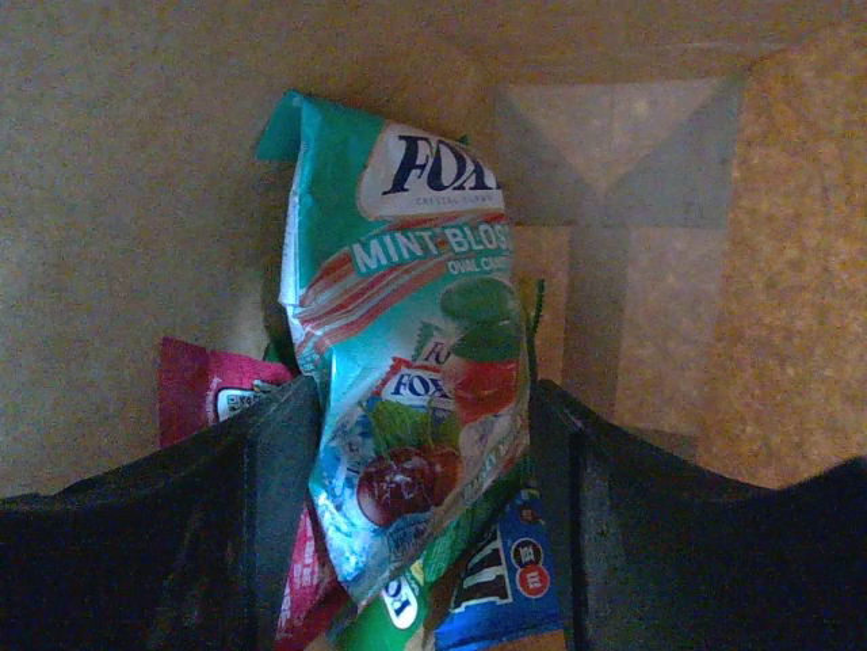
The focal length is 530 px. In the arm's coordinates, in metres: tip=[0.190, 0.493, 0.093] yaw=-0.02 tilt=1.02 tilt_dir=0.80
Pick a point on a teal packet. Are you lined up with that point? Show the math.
Teal packet: at (398, 297)
Spot straight below the gripper: (423, 379)
Gap right in the picture ~ -0.001 m
Gap up in the picture ~ 0.023 m
Picture right, in the arm's axes = (cos(yaw), sin(yaw)) = (cos(-0.02), sin(-0.02)) = (1.000, -0.020)
Picture up, in the arm's axes = (-sin(yaw), cos(yaw)) = (0.020, 1.000)
Move = gap right * picture right + gap up * picture up = -0.001 * (1.000, -0.020) + 0.023 * (0.020, 1.000) = (-0.001, 0.023) m
Target = tip + move = (0.190, 0.493) + (-0.001, 0.023) = (0.189, 0.516) m
Length of the move = sqrt((-0.001)**2 + 0.023**2) = 0.023 m
Lined up (within 0.02 m)? 0.023 >= 0.02, so no
